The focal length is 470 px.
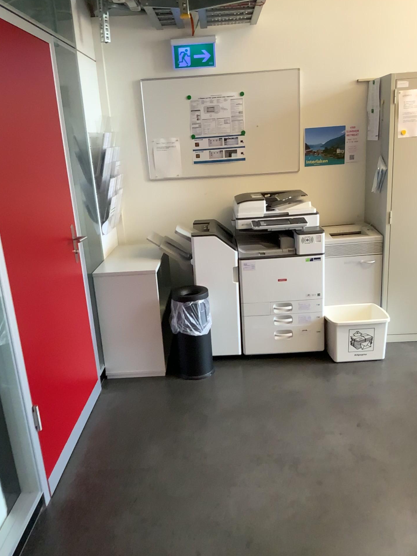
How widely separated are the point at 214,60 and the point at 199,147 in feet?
2.11

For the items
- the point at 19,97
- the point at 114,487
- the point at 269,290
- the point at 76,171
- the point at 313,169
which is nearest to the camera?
the point at 19,97

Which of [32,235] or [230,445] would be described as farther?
[230,445]

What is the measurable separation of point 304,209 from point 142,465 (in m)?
1.98

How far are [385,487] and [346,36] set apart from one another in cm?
301

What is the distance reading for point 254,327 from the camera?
333 centimetres

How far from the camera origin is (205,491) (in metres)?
2.16

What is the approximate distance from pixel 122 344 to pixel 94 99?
5.98 ft

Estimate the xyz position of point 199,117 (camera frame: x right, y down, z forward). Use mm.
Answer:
(-70, -1238, 3559)

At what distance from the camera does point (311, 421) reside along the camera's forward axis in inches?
104

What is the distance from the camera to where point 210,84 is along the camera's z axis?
3484 mm

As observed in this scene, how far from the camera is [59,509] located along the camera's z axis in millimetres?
2116

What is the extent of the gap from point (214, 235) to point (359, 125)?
57.1 inches

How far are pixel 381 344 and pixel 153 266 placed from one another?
1.68m

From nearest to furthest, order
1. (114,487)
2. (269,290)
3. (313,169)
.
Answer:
(114,487), (269,290), (313,169)

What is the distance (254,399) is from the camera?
2.89 meters

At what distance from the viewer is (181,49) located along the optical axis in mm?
3413

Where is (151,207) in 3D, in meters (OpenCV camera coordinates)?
(-0.47, -0.58, 3.79)

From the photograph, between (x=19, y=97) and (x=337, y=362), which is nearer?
(x=19, y=97)

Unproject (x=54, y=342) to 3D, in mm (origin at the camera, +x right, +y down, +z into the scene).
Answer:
(-780, 329, 2362)

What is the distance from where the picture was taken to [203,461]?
7.77ft

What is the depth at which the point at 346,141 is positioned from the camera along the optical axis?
11.8 feet

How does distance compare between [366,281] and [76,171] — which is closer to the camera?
[76,171]
